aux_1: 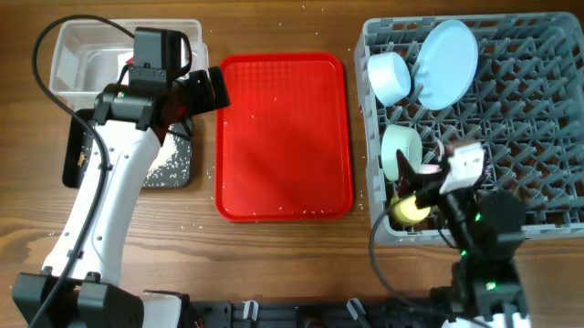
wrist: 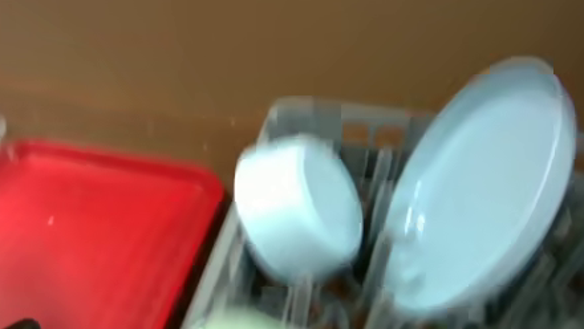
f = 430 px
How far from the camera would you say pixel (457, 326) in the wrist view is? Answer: The camera is 33.9 cm from pixel (457, 326) in the wrist view.
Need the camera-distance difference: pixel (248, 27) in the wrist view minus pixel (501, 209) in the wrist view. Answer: It's 25.3 cm farther away.
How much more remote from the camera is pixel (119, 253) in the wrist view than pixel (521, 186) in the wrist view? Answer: Pixel (119, 253) in the wrist view is 10.5 cm farther back.
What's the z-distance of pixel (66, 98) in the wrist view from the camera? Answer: Somewhere near 63.8 cm.
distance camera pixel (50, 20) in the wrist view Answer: Looks like 58.5 cm.
